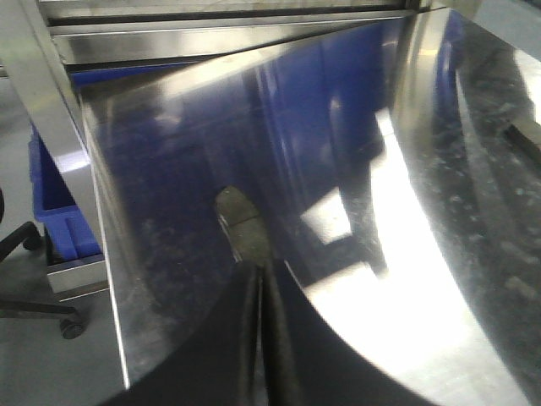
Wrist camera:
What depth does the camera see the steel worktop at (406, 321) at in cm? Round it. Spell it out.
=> Thirty-two centimetres
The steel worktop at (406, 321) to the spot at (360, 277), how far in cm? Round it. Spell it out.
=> Five centimetres
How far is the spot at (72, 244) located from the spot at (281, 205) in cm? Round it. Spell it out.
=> Sixty-one centimetres
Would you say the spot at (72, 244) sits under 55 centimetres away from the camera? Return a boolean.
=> False
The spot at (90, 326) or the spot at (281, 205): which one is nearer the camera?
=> The spot at (281, 205)
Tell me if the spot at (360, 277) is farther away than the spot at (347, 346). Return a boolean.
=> True
